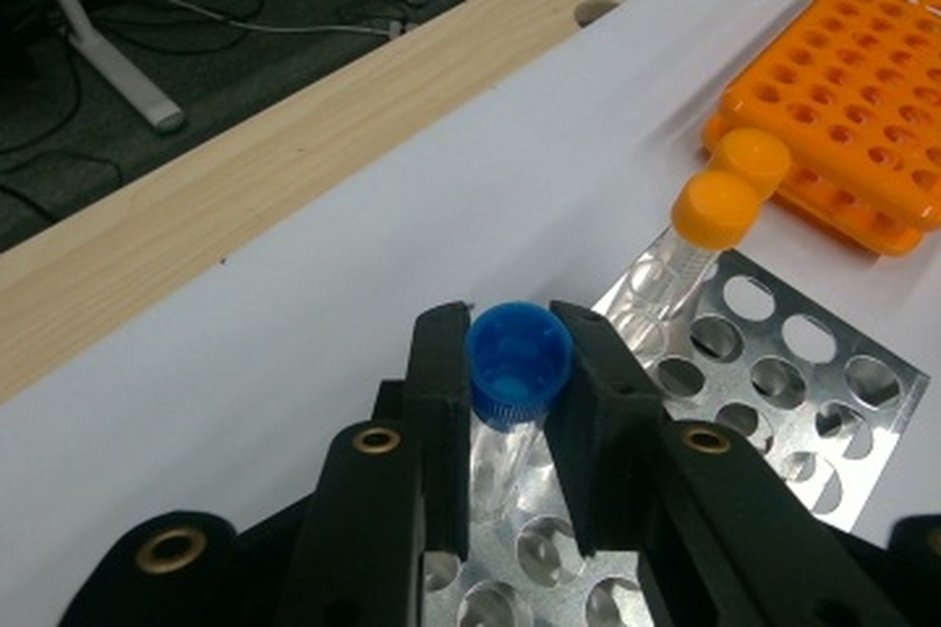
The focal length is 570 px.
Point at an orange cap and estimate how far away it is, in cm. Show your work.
Location: (714, 215)
Endpoints: (692, 243), (736, 178)
Span in pixels = √((736 − 692)² + (243 − 178)²) = 78 px
Physical span ≈ 2.1 cm
Distance = focal length × physical span / span in pixels = 570 × 2.1 / 78 = 15.3 cm
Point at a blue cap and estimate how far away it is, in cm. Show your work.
Location: (518, 338)
Endpoints: (514, 305), (528, 419)
Span in pixels = √((528 − 514)² + (419 − 305)²) = 115 px
Physical span ≈ 1.9 cm
Distance = focal length × physical span / span in pixels = 570 × 1.9 / 115 = 9.4 cm
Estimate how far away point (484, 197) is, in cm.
31.4
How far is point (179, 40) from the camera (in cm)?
138.1
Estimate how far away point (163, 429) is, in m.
0.240
